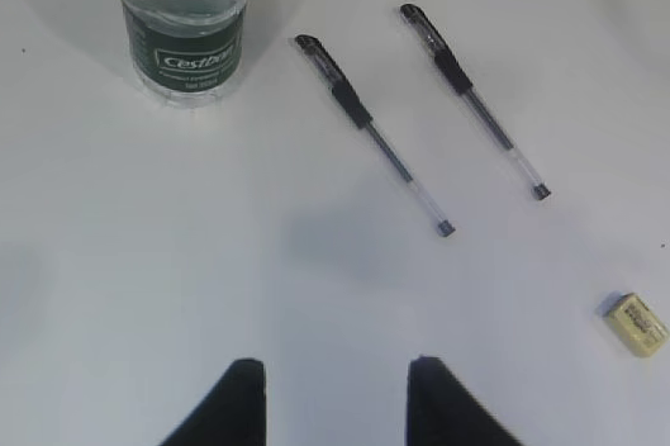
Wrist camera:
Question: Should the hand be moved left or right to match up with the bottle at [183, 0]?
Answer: Left

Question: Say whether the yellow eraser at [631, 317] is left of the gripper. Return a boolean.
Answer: False

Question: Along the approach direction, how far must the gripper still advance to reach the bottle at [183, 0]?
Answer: 18.5 cm

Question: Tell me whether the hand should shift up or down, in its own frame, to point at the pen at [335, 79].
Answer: Up

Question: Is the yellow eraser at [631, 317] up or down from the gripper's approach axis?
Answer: Down

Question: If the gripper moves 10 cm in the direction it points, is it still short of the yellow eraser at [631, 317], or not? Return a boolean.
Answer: True

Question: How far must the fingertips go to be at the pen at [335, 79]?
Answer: 28.6 cm

